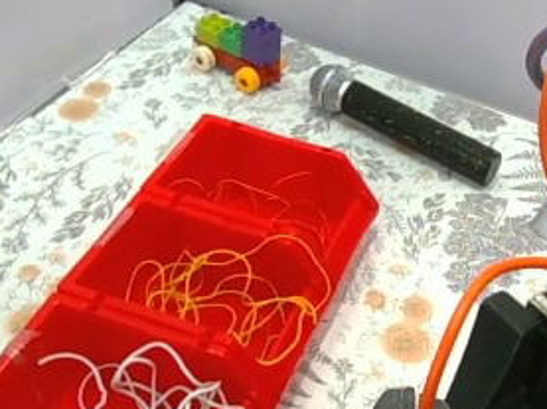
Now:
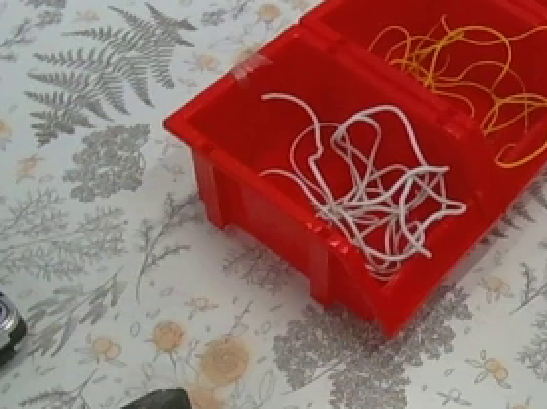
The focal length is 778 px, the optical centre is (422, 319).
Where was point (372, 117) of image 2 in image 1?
[143, 356]
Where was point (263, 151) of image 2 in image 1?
[52, 406]
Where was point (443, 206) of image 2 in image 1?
out of view
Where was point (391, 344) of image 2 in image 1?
out of view
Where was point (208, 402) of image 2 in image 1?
out of view
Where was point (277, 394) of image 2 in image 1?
out of view
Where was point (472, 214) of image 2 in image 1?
out of view
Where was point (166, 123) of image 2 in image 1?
out of view
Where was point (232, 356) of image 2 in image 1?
out of view
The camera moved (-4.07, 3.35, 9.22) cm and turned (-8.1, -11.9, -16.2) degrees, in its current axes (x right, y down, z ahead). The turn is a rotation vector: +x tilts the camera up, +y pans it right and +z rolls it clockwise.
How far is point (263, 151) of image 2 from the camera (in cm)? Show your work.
Match in image 1: (52, 406)
Lens distortion: small
With the camera's turn undone = (52, 406) rotated by (8.1, 11.9, 16.2) degrees = (239, 217)
Disparity in y = 217 - 151 = 66 px
Pixels from centre = 217 - 319 = -102 px
Depth = (focal length * move down - pixels from centre * move ahead) / disparity = (778 * 3.35 - (-102) * 9.22) / 66 = (2606.3 - (-940.44)) / 66 = 3546.74 / 66 = 53.7 cm
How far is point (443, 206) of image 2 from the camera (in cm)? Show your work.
Match in image 1: out of view, so can't triangulate
Depth by eye: about 50.8 cm
